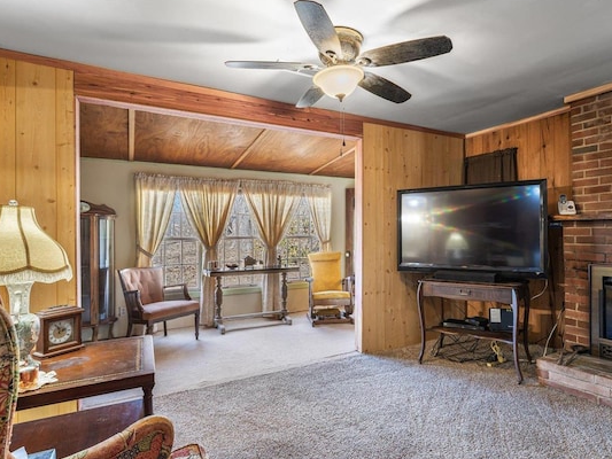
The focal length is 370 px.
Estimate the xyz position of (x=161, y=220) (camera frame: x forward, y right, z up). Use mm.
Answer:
(5029, -1927, 116)

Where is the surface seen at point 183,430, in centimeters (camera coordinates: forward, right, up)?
(231, -75, -124)

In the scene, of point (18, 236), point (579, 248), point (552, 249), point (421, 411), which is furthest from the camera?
point (552, 249)

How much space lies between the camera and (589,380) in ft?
8.01

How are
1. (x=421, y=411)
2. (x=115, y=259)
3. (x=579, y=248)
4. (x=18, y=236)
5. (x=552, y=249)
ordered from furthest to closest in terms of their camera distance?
1. (x=115, y=259)
2. (x=552, y=249)
3. (x=579, y=248)
4. (x=421, y=411)
5. (x=18, y=236)

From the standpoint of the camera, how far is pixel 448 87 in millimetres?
2891

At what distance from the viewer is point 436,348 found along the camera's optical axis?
3.54 metres

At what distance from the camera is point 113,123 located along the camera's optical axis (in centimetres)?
379

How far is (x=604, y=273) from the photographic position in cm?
269

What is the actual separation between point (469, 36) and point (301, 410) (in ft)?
8.57

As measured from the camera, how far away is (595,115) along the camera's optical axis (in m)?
2.87

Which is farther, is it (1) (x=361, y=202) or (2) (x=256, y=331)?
(2) (x=256, y=331)

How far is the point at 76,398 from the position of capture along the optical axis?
1.63 meters

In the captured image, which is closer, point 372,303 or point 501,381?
point 501,381

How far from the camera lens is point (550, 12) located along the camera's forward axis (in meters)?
1.86

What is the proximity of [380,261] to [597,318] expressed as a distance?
6.07 feet

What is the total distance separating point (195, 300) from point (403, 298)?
2951 mm

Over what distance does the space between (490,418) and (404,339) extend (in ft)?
5.16

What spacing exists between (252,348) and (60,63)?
10.1ft

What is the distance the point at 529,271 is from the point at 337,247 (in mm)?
3620

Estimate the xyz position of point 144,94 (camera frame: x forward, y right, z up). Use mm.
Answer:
(2814, -1207, 1011)

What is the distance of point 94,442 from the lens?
1.54m

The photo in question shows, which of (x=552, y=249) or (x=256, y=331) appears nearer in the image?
(x=552, y=249)
